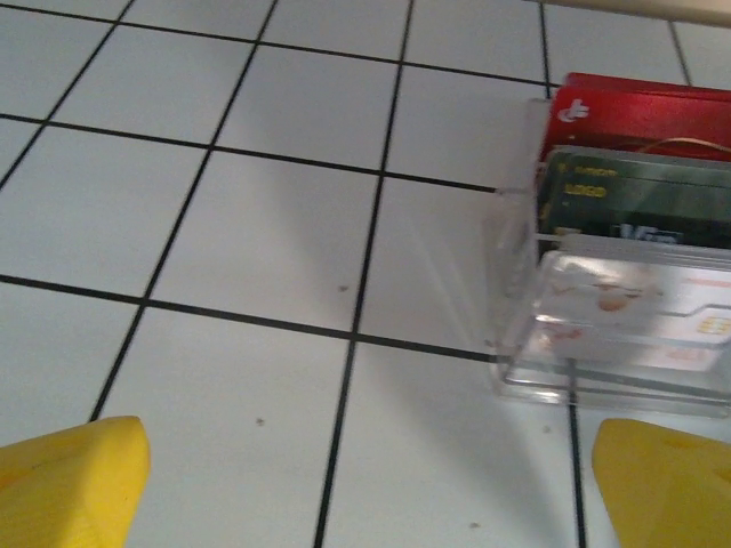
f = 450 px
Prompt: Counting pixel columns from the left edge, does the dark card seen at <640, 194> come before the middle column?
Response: no

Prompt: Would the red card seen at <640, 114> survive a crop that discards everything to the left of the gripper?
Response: yes

